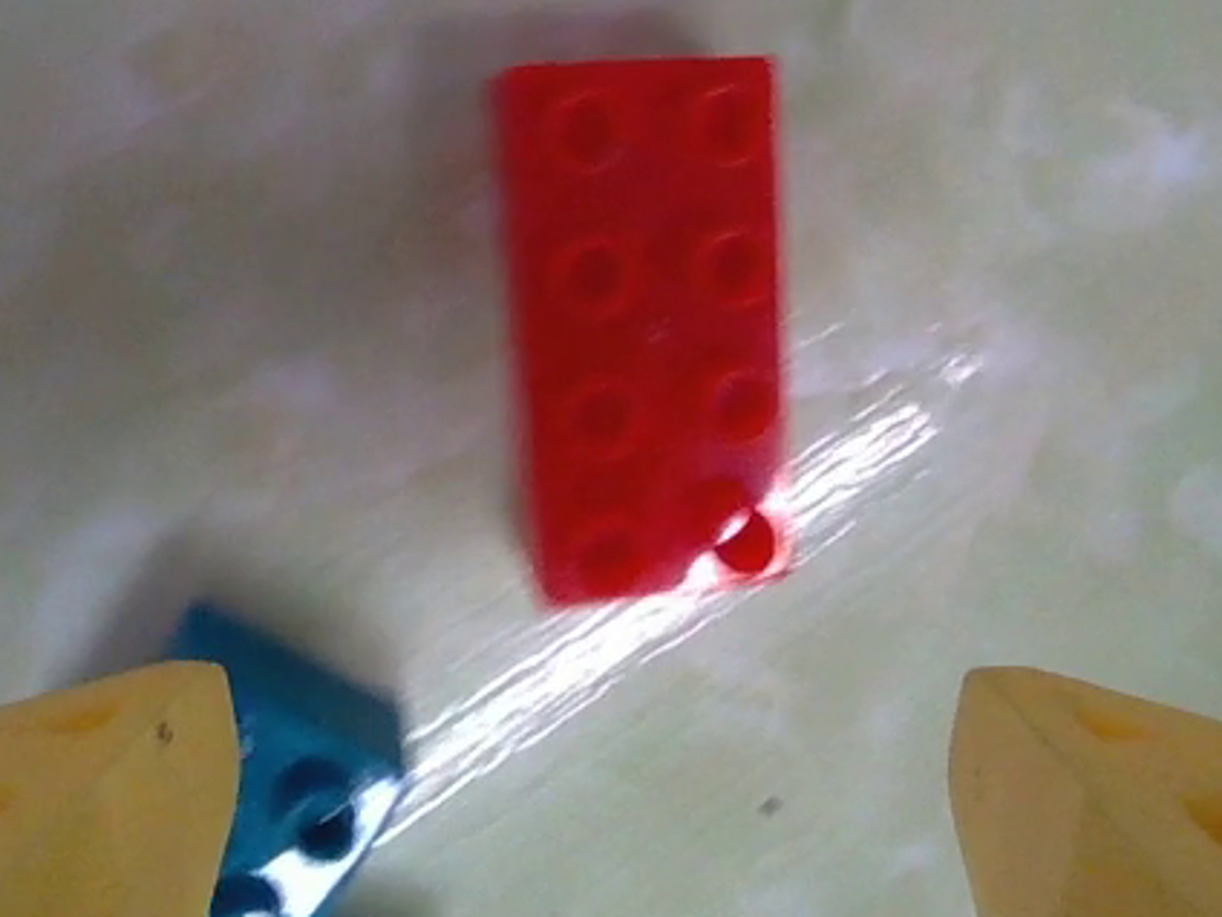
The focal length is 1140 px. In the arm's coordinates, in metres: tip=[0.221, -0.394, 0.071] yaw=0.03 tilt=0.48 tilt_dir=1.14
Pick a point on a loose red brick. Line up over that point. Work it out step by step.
Loose red brick: at (638, 327)
Spot straight below the gripper: (520, 522)
Gap right in the picture ≈ 0.013 m
Gap up in the picture ≈ 0.024 m
Picture right, in the arm's axes = (cos(yaw), sin(yaw)) = (cos(0.03), sin(0.03)) = (1.000, 0.030)
Picture up, in the arm's axes = (-sin(yaw), cos(yaw)) = (-0.030, 1.000)
Move = gap right × picture right + gap up × picture up = 0.013 × (1.000, 0.030) + 0.024 × (-0.030, 1.000) = (0.012, 0.024) m
New position = tip + move = (0.221, -0.394) + (0.012, 0.024) = (0.233, -0.370) m
Length of the move = √(0.012² + 0.024²) = 0.027 m
Lined up to begin with (within 0.02 m)? 0.027 ≥ 0.02, so no
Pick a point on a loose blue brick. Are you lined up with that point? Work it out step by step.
Loose blue brick: at (278, 742)
Spot straight below the gripper: (520, 522)
Gap right in the picture ≈ -0.029 m
Gap up in the picture ≈ -0.024 m
Picture right, in the arm's axes = (cos(yaw), sin(yaw)) = (cos(0.03), sin(0.03)) = (1.000, 0.030)
Picture up, in the arm's axes = (-sin(yaw), cos(yaw)) = (-0.030, 1.000)
Move = gap right × picture right + gap up × picture up = -0.029 × (1.000, 0.030) + (-0.024) × (-0.030, 1.000) = (-0.028, -0.025) m
New position = tip + move = (0.221, -0.394) + (-0.028, -0.025) = (0.193, -0.419) m
Length of the move = √((-0.028)² + (-0.025)²) = 0.038 m
Lined up (within 0.02 m)? 0.038 ≥ 0.02, so no
